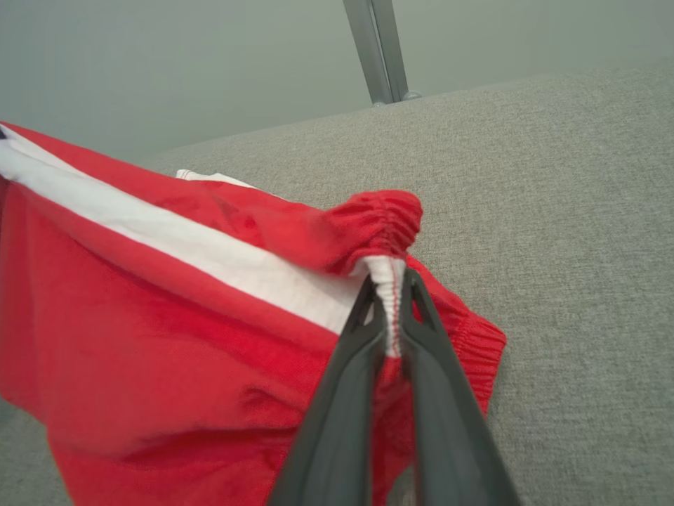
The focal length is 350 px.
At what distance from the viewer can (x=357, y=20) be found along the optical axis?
51.6 centimetres

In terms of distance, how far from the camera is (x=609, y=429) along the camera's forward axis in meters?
0.11

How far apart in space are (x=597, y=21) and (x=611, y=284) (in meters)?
0.54

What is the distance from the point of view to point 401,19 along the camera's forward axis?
50.6 centimetres

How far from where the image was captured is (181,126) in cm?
69.9

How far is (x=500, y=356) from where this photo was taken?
132 millimetres

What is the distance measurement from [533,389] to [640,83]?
0.856ft

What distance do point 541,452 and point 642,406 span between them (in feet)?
0.13

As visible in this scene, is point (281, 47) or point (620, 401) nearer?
point (620, 401)

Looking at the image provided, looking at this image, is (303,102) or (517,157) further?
(303,102)

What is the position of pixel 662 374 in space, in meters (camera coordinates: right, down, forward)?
(0.121, 0.046, 0.113)

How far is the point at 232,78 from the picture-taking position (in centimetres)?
61.4

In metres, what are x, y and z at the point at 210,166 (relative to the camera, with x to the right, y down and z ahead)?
(-0.116, -0.080, 0.336)

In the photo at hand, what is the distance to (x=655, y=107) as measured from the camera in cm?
20.6

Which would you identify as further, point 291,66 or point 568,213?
point 291,66

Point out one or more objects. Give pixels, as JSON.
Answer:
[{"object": "gathered elastic waistband", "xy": [387, 274]}]

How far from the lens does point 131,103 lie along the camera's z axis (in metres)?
0.68

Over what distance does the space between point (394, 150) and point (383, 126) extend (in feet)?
0.16
